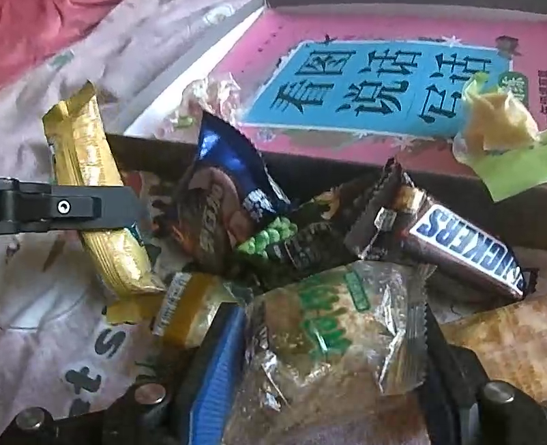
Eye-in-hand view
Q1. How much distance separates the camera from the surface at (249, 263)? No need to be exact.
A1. I'd estimate 17 centimetres.

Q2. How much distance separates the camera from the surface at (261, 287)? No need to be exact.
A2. I'd estimate 18 centimetres.

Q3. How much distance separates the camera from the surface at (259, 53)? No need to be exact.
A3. I'd estimate 33 centimetres.

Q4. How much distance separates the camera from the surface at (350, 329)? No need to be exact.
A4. I'd estimate 10 centimetres.

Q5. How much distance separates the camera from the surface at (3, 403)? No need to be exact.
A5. I'd estimate 18 centimetres.

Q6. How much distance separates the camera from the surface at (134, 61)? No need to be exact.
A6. I'd estimate 36 centimetres.

